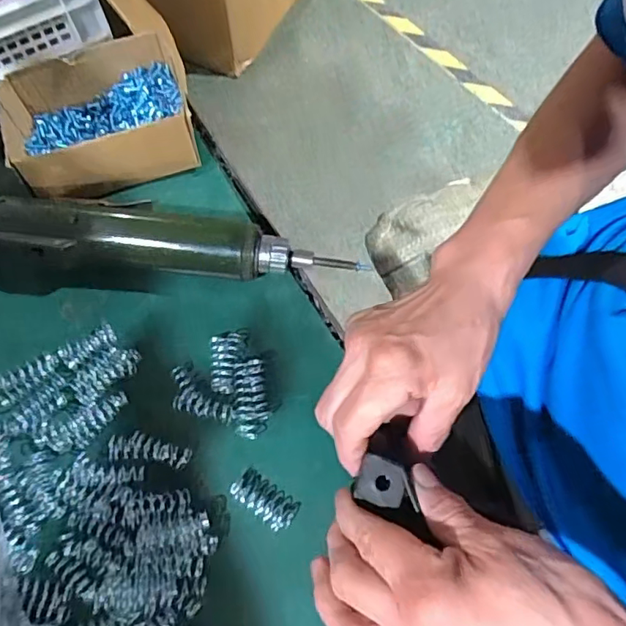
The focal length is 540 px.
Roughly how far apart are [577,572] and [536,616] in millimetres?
27

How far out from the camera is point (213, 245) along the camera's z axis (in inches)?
14.11

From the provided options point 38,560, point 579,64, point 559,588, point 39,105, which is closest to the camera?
point 559,588

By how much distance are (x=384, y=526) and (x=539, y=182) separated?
0.211 metres

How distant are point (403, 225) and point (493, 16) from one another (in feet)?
3.524

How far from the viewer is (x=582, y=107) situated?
1.053 ft

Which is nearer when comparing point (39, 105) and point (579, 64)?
point (579, 64)

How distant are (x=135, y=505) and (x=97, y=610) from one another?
5.7 cm

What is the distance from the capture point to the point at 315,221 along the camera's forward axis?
118.9 cm

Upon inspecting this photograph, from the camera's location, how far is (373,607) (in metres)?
0.250

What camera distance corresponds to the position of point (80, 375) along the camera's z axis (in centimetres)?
34.6

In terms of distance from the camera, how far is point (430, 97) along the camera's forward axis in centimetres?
130.0

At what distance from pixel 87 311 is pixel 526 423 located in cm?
31.1

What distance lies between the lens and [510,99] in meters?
1.275

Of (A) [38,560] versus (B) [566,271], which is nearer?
(A) [38,560]

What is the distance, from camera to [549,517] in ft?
1.192

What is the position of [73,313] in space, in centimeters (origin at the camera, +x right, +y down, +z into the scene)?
(-16.2, 0.0, 36.3)

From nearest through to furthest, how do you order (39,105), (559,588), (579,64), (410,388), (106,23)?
(559,588) → (410,388) → (579,64) → (39,105) → (106,23)

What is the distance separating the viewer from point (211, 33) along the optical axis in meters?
1.199

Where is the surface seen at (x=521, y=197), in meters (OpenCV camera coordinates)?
(0.120, -0.067, 0.316)

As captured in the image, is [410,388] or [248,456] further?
[248,456]

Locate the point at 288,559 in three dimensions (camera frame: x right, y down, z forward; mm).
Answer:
(-14, 140, 312)
